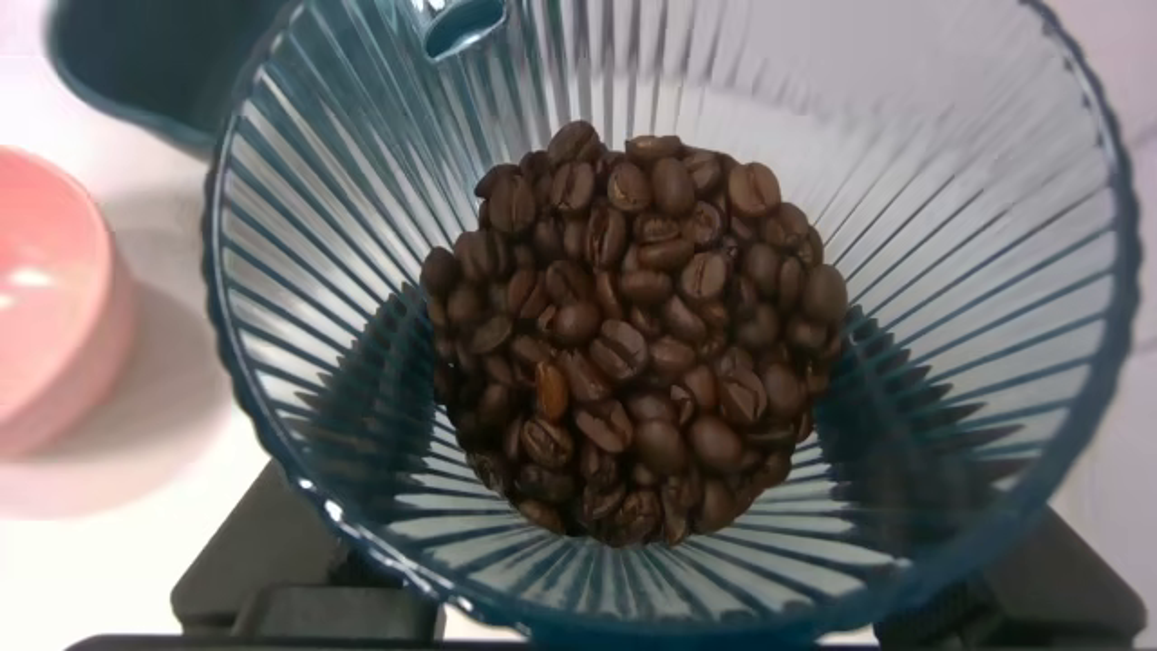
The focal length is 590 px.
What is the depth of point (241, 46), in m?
0.353
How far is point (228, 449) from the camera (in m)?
0.287
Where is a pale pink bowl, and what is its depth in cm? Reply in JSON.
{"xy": [65, 281], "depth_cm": 29.2}
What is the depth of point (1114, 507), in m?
0.309
